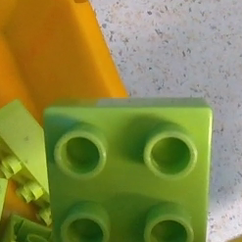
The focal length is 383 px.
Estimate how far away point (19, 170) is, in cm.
18.2
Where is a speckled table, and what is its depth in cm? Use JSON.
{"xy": [224, 32], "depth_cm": 31.7}
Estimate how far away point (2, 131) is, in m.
0.18
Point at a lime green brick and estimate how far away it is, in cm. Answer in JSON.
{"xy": [126, 208], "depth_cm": 7.6}
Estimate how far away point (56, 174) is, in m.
0.07
